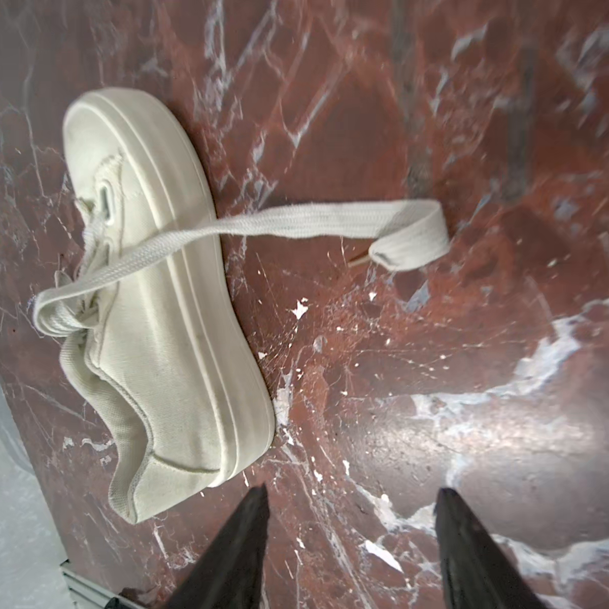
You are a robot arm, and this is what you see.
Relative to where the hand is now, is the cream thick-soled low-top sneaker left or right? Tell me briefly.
Left!
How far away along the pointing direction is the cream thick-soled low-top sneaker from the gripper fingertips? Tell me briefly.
Around 4.0 inches forward.
